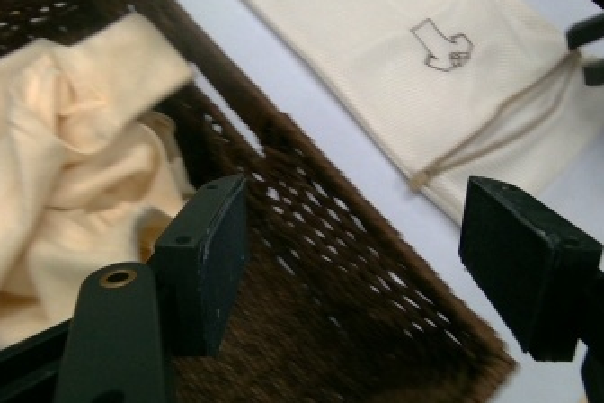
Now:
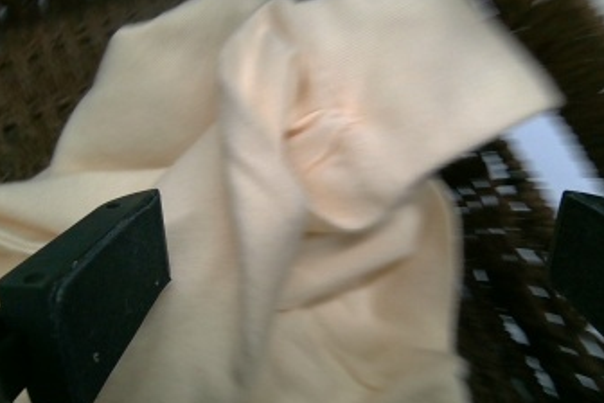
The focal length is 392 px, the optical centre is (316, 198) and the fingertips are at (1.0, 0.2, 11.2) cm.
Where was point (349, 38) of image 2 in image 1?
[96, 62]
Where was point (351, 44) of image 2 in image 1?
[97, 64]
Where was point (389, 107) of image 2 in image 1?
[119, 93]
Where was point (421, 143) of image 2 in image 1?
[127, 105]
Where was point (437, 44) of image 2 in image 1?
[141, 56]
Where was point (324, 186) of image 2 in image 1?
[79, 137]
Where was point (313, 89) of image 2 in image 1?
[77, 91]
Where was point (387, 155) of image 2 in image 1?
[111, 115]
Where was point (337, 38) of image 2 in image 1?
[88, 63]
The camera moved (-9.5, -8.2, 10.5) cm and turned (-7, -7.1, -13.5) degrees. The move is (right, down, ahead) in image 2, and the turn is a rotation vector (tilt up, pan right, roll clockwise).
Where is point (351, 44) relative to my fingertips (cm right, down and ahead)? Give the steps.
In image 1: (97, 64)
Lens distortion: small
With the camera's turn undone = (97, 64) rotated by (7, 7.1, 13.5) degrees = (188, -26)
Disparity in x = 188 - 351 = -163 px
Pixels from centre = 188 - 316 = -128 px
Depth = (focal length * move right - pixels from centre * move ahead) / disparity = (392 * (-9.5) - (-128) * 10.5) / (-163) = (-3724 - (-1344)) / (-163) = -2380 / (-163) = 14.6 cm
Right of the camera = (x - centre x) * depth / focal length = (351 - 316) * 14.6 / 392 = 1.3 cm
Down from the camera = (y - centre y) * depth / focal length = (44 - 198) * 14.6 / 392 = -5.7 cm
Offset = (right, down, depth) - fingertips = (1.3, -5.7, 14.6) - (1.0, 0.2, 11.2) = (0.3, -5.9, 3.4) cm
Would the fingertips close on that exact spot? no
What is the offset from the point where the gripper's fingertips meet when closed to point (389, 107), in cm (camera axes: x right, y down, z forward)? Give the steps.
In image 1: (119, 93)
Lens distortion: small
With the camera's turn undone = (119, 93) rotated by (7, 7.1, 13.5) degrees = (203, 8)
Disparity in x = 203 - 389 = -186 px
Pixels from centre = 203 - 316 = -113 px
Depth = (focal length * move right - pixels from centre * move ahead) / disparity = (392 * (-9.5) - (-113) * 10.5) / (-186) = (-3724 - (-1186.5)) / (-186) = -2537.5 / (-186) = 13.6 cm
Right of the camera = (x - centre x) * depth / focal length = (389 - 316) * 13.6 / 392 = 2.5 cm
Down from the camera = (y - centre y) * depth / focal length = (107 - 198) * 13.6 / 392 = -3.2 cm
Offset = (right, down, depth) - fingertips = (2.5, -3.2, 13.6) - (1.0, 0.2, 11.2) = (1.5, -3.4, 2.4) cm
Would the fingertips close on that exact spot? no
